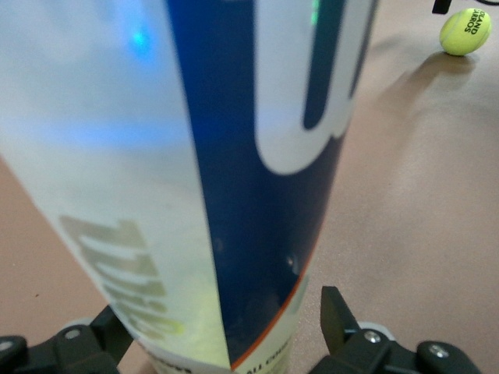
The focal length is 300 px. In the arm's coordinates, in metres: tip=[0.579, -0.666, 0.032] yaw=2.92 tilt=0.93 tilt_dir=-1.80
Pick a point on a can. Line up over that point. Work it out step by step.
Can: at (195, 172)
Going straight down, the gripper lands at: (235, 332)
Offset right in the picture ~ -0.002 m
Offset up in the picture ~ -0.029 m, ignoring height (the point only appears above the landing spot because of the viewpoint)
Picture right, in the arm's axes = (cos(yaw), sin(yaw)) = (cos(2.92), sin(2.92)) = (-0.976, 0.220)
Picture up, in the arm's axes = (-sin(yaw), cos(yaw)) = (-0.220, -0.976)
Move = offset right * picture right + offset up * picture up = -0.002 * (-0.976, 0.220) + (-0.029) * (-0.220, -0.976) = (0.008, 0.028) m
New position = tip + move = (0.579, -0.666) + (0.008, 0.028) = (0.587, -0.638) m
Length of the move = sqrt(0.008**2 + 0.028**2) = 0.029 m
Lined up already (within 0.02 m)? 0.029 >= 0.02, so no
